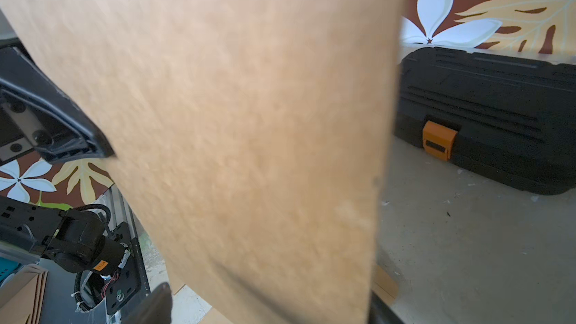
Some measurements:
Prompt: State the lateral offset of the orange latch near (438, 135) with respect to the gripper tips. Answer in centimeters.
Response: Right: 23.4 centimeters.

Prompt: What horizontal-and-vertical displacement aligns the gripper with the black case near (516, 105), in centimeters?
Response: Right: 29.9 centimeters; up: 2.3 centimeters.

Prompt: How far ahead, along the approach direction, is the black case near (516, 105) from the gripper fingers, in centimeters?
Response: 21.0 centimeters.

Prompt: How far is it, along the gripper's heading, from the fingertips to the orange latch near (438, 135), in centimeters?
Response: 22.8 centimeters.

